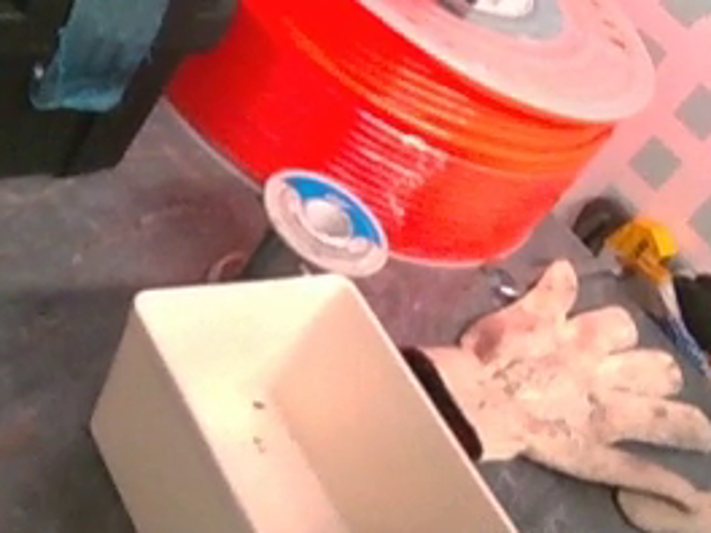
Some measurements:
Question: Find the distance between the spot at x=469, y=208 and the camera. Give it in cm.
Answer: The camera is 60.6 cm from the spot at x=469, y=208.

Question: Find the distance between the spot at x=491, y=386 and the camera. Give it in cm.
Answer: The camera is 55.7 cm from the spot at x=491, y=386.

Question: Find the distance between the spot at x=92, y=71 and the camera. Give it in cm.
Answer: The camera is 43.3 cm from the spot at x=92, y=71.

Question: Find the distance between the spot at x=224, y=364 and the camera. Give it in cm.
Answer: The camera is 45.0 cm from the spot at x=224, y=364.

